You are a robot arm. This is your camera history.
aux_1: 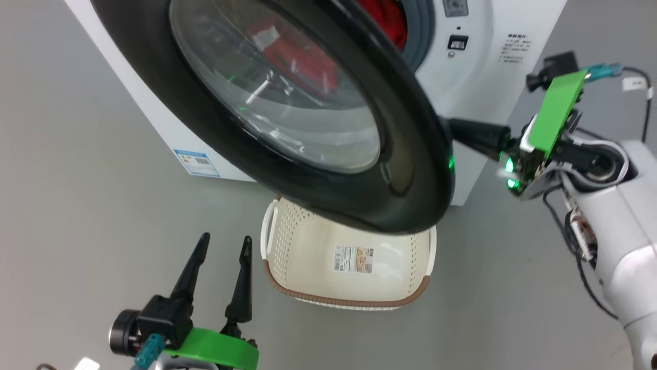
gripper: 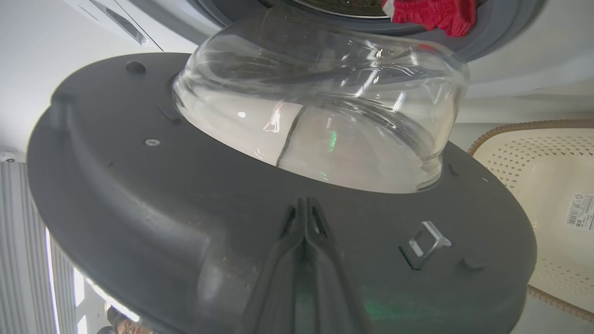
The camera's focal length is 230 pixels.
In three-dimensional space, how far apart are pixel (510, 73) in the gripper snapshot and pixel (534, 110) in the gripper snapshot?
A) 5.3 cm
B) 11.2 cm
B)
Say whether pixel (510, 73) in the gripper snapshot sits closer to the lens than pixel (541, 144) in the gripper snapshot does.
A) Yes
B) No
A)
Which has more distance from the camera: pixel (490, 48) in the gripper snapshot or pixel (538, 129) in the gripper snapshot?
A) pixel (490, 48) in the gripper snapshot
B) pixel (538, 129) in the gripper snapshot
B)
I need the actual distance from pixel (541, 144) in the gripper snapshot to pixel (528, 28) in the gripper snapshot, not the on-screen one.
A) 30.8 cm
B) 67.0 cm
A)
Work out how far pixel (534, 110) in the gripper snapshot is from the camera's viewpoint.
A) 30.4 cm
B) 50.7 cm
A)
